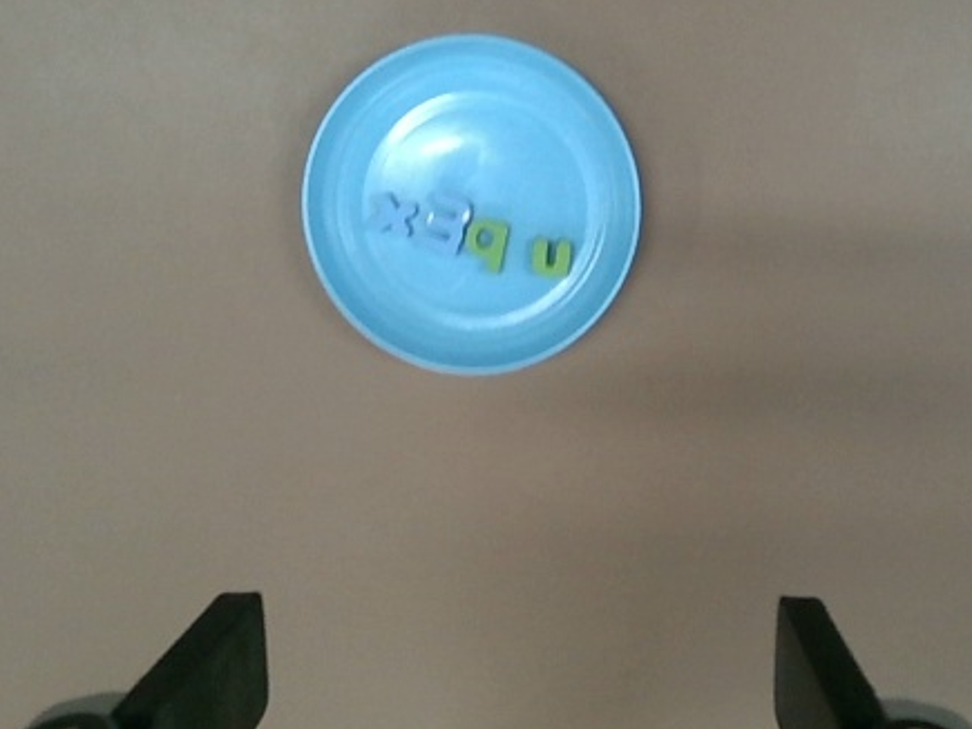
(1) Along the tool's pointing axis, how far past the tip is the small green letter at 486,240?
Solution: Roughly 0.381 meters
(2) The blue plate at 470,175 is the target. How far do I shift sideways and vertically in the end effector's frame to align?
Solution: 0.054 meters to the left, 0.117 meters up
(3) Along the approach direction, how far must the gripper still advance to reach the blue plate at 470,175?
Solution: Roughly 0.379 meters
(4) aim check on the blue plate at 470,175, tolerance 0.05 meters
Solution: No
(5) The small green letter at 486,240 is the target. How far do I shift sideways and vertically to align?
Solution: 0.045 meters to the left, 0.077 meters up
